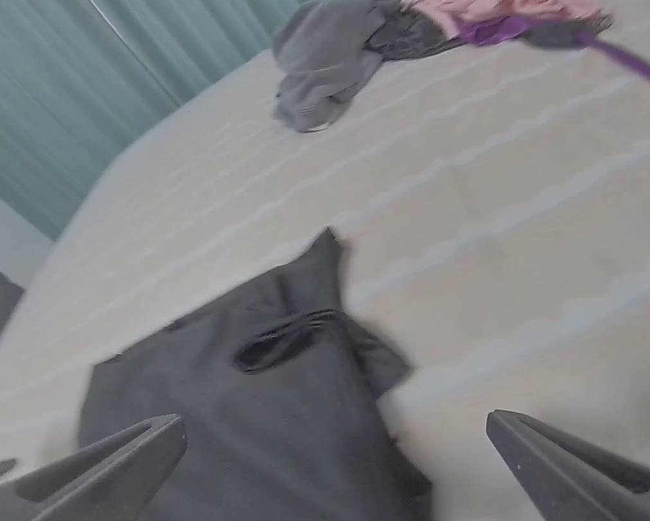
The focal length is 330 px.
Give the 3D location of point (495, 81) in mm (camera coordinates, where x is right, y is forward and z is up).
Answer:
(171, 287, 179)

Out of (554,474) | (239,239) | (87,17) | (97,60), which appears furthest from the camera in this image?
(97,60)

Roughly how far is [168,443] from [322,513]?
9.7cm

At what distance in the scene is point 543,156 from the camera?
20.5cm

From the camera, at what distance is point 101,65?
1.34 m

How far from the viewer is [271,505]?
146mm

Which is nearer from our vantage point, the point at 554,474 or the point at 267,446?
the point at 554,474

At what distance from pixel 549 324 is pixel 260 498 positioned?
0.17 meters

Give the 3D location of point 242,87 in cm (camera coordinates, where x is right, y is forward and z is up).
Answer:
(-22.6, 83.6, 47.2)

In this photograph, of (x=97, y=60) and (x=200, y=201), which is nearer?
(x=200, y=201)

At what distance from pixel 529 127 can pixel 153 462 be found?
303 mm

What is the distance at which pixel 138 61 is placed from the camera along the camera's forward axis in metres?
1.37

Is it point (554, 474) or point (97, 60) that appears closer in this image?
point (554, 474)

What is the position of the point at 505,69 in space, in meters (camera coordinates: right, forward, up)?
(0.188, 0.291, 0.198)

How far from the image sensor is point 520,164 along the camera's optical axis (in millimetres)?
212

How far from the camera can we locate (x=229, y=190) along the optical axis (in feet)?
1.39

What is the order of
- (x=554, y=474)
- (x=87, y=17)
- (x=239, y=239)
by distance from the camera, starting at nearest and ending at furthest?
1. (x=554, y=474)
2. (x=239, y=239)
3. (x=87, y=17)

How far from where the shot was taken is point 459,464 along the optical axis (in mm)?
129

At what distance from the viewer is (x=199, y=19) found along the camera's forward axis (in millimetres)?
1267

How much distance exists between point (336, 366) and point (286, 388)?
3.2cm

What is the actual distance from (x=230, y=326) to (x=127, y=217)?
0.53m

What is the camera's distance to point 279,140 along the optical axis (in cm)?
44.1

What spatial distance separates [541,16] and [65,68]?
2042 mm
